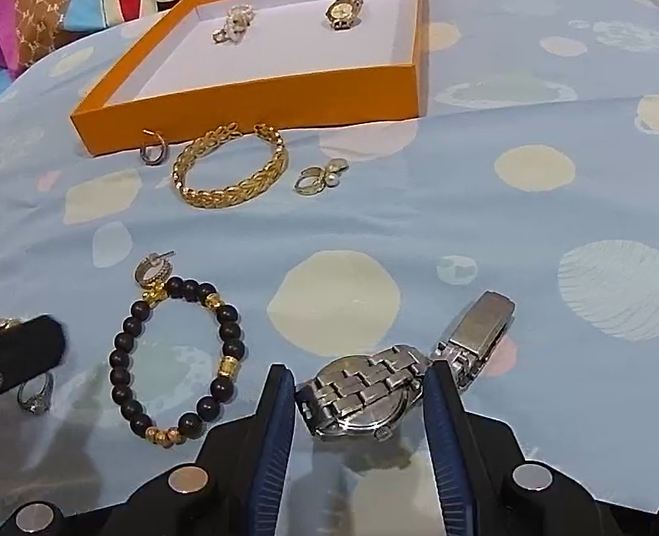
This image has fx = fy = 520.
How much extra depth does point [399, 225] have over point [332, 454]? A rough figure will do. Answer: Around 56mm, I think.
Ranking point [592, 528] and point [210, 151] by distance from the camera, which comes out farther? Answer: Point [210, 151] sits farther back.
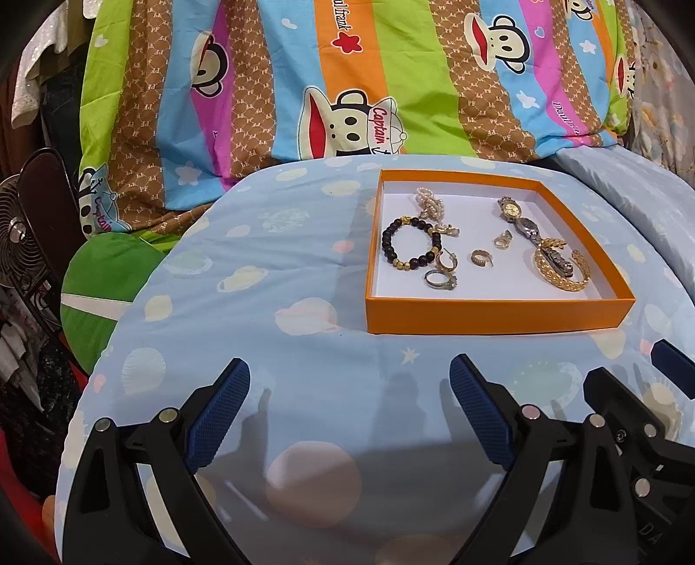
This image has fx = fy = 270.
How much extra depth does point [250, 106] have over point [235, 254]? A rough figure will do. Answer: Around 238mm, I think.
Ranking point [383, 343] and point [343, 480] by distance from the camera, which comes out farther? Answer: Point [383, 343] sits farther back.
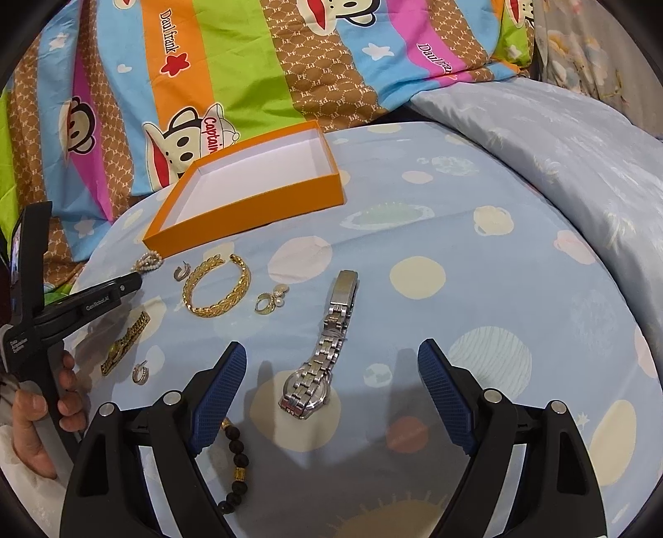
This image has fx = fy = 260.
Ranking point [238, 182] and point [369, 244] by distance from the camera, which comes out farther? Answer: Point [238, 182] sits farther back.
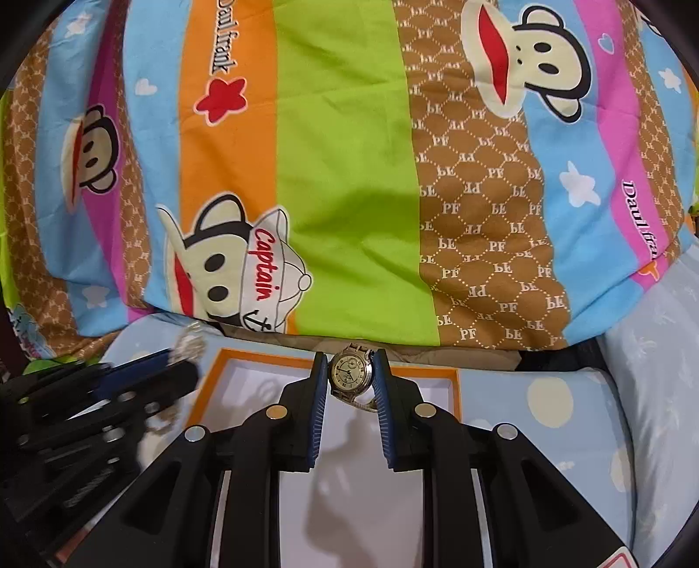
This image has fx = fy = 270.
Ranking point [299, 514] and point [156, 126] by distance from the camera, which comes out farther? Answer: Point [156, 126] sits farther back.
